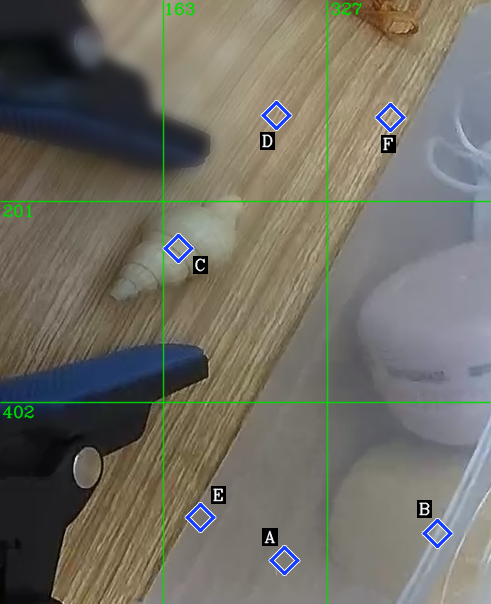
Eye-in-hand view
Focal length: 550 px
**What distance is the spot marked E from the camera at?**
0.134 m

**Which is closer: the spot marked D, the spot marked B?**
the spot marked B

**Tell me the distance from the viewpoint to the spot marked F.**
0.163 m

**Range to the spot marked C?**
0.119 m

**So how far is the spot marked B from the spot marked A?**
0.036 m

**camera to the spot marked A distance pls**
0.102 m

